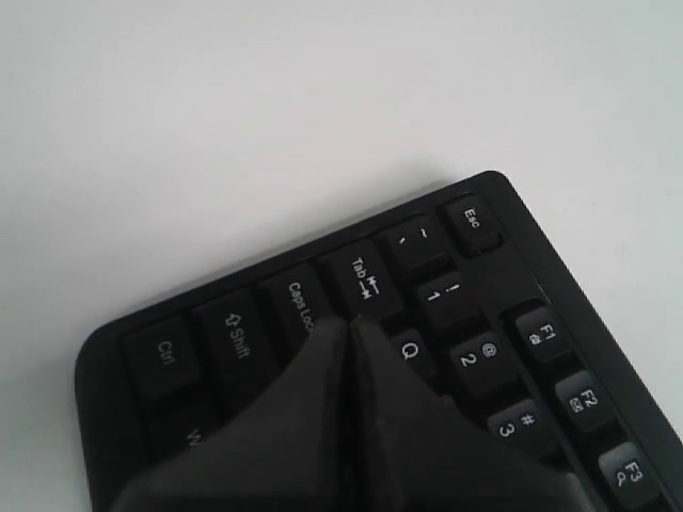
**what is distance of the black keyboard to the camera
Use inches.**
The depth is 5.9 inches.

